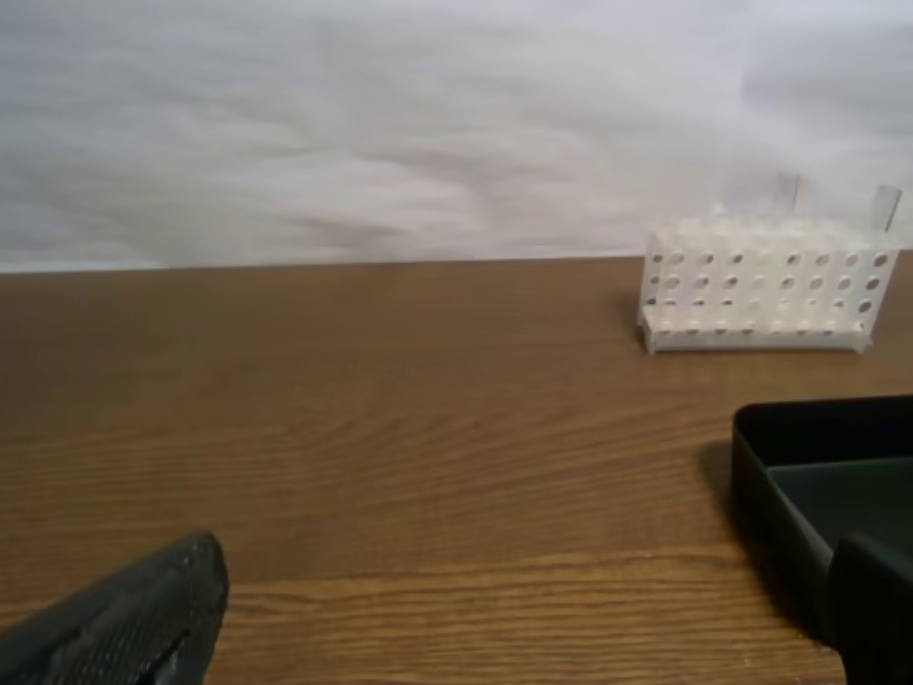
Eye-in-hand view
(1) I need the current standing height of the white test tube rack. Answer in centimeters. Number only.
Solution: 9.0
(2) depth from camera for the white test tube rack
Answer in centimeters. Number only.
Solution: 45.9
